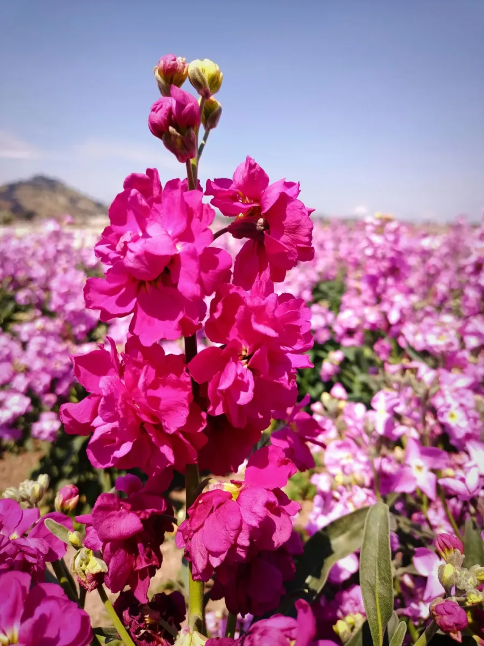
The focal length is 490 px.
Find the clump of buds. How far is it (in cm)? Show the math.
Location: (88, 569)
Edge pixels: (81, 543), (97, 588)
Span in pixels = √((97 - 81)² + (588 - 543)²) = 48 px
Real span ≈ 1.3 cm
Depth = focal length × real span / span in pixels = 490 × 1.3 / 48 = 13.3 cm
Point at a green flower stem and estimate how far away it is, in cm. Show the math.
Location: (190, 499)
Edge pixels: (190, 336), (200, 631)
Span in pixels = √((200 - 190)² + (631 - 336)²) = 295 px
Real span ≈ 8.7 cm
Depth = focal length × real span / span in pixels = 490 × 8.7 / 295 = 14.5 cm
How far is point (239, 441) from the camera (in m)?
0.136
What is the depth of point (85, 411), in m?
0.131
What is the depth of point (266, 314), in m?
0.123
